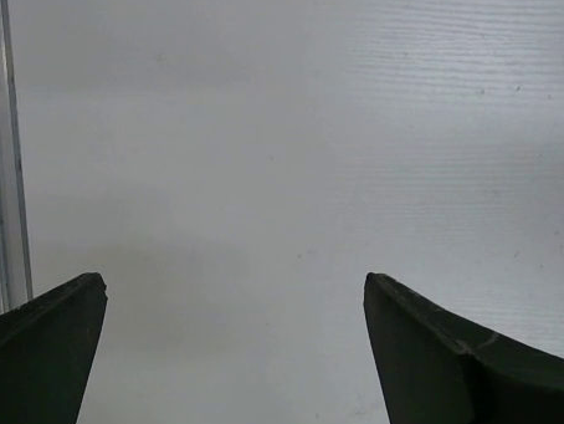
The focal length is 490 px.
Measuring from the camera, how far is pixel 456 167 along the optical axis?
1.093ft

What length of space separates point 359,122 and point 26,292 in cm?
27.7

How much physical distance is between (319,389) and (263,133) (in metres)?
0.19

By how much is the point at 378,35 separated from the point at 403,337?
25.2cm

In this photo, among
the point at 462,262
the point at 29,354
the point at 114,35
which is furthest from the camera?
the point at 462,262

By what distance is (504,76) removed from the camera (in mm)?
324

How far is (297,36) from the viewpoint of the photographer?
0.32 m

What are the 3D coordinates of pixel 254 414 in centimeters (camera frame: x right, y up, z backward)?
(-2.1, -15.4, -36.3)

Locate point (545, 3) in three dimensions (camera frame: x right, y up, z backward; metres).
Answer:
(0.164, 0.130, -0.317)

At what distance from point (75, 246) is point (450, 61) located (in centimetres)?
28.6

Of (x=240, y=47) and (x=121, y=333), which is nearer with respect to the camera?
(x=240, y=47)

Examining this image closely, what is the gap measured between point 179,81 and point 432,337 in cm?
27.3

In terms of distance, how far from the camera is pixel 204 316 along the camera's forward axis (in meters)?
0.35

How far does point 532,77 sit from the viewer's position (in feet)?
1.06

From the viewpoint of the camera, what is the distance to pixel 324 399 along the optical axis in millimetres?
361

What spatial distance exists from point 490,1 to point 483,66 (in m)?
0.04

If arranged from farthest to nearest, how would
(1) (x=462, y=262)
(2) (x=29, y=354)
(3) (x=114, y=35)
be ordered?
(1) (x=462, y=262), (3) (x=114, y=35), (2) (x=29, y=354)

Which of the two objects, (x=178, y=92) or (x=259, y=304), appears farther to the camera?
(x=259, y=304)

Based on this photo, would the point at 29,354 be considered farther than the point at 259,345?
No

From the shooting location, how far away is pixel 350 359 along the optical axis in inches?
14.00

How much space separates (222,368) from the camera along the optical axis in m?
0.36

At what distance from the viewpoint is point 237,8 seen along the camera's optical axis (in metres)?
0.32

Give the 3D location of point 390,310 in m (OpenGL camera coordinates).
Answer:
(0.027, -0.025, -0.124)
